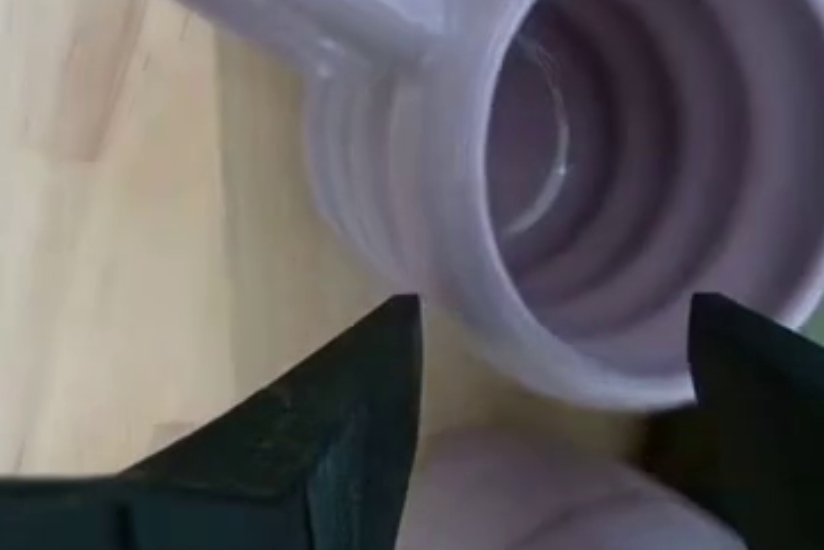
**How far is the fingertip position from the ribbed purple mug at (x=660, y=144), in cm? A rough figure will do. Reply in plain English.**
The gap between the jaw tips and the ribbed purple mug at (x=660, y=144) is about 7 centimetres.

